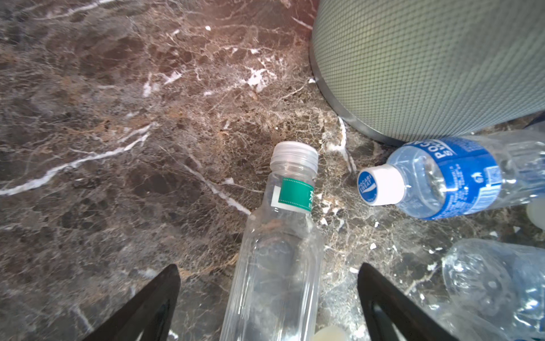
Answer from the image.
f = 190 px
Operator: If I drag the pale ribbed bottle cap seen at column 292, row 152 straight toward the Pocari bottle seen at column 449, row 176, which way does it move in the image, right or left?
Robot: Right
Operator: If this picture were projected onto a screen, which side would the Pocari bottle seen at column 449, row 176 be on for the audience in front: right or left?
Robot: Right
